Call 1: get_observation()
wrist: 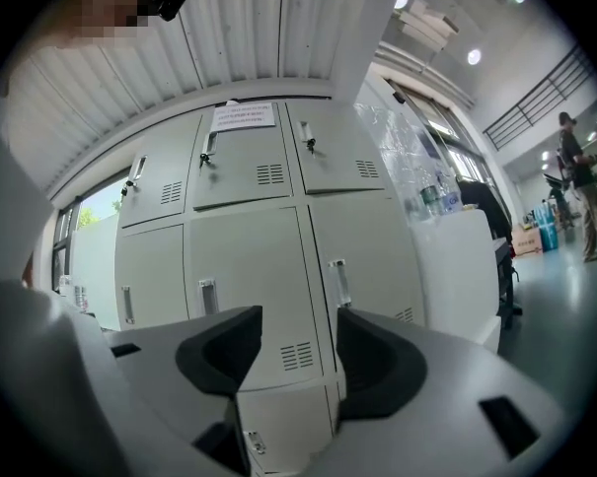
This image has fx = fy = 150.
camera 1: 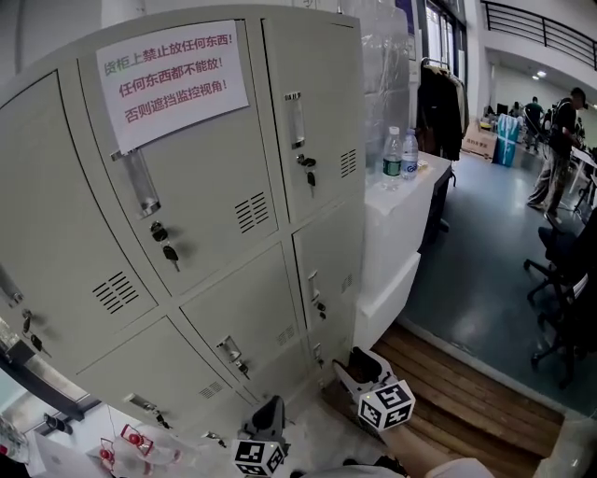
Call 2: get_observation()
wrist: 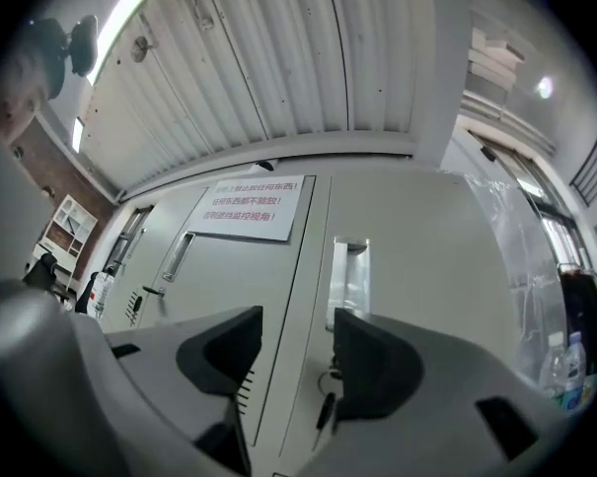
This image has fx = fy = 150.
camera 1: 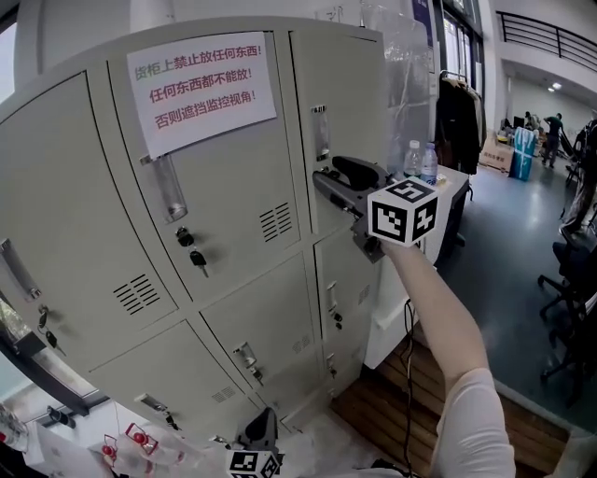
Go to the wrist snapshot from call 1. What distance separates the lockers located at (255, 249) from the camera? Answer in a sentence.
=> The range from the camera to the lockers located at (255, 249) is 325 mm.
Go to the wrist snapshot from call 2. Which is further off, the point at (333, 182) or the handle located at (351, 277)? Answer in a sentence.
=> From the camera's viewpoint, the farther of the point at (333, 182) and the handle located at (351, 277) is the point at (333, 182).
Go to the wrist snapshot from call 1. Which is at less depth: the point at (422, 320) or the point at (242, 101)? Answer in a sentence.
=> Comparing the point at (422, 320) with the point at (242, 101), the nearer to the camera is the point at (422, 320).
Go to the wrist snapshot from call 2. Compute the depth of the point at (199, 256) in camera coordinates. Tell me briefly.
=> The depth of the point at (199, 256) is 223 mm.
